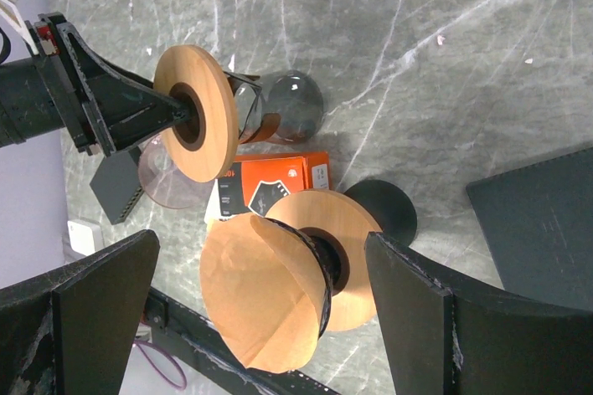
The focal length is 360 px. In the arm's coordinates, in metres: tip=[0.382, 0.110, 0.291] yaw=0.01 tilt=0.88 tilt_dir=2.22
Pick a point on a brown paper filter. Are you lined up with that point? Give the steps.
Brown paper filter: pixel (262, 284)
Spot straight below the gripper: (433, 165)
Gap right in the picture ≈ -0.042 m
Gap up in the picture ≈ -0.053 m
Picture right, in the arm's axes = (cos(yaw), sin(yaw)) = (cos(0.01), sin(0.01)) = (1.000, 0.010)
Picture up, in the arm's axes = (-sin(yaw), cos(yaw)) = (-0.010, 1.000)
Move = gap right · picture right + gap up · picture up = -0.042 · (1.000, 0.010) + (-0.053) · (-0.010, 1.000) = (-0.041, -0.053) m
Target = tip + move = (0.382, 0.110) + (-0.041, -0.053) = (0.341, 0.057) m
Length of the move = √((-0.041)² + (-0.053)²) = 0.067 m
Lined up (within 0.02 m)? 0.067 ≥ 0.02, so no
